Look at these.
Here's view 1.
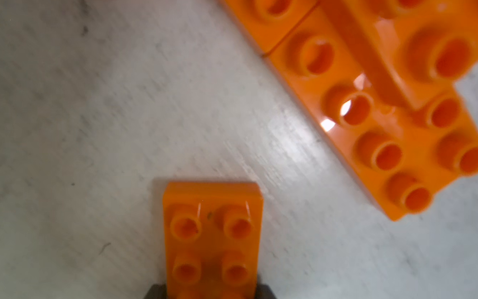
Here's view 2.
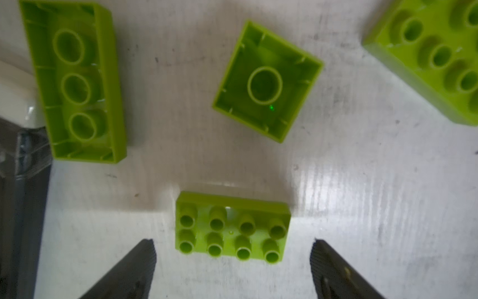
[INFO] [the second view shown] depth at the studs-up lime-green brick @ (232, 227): 0.103 meters
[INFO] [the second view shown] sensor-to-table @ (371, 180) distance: 0.106 meters
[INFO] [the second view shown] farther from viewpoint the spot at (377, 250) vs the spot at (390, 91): the spot at (377, 250)
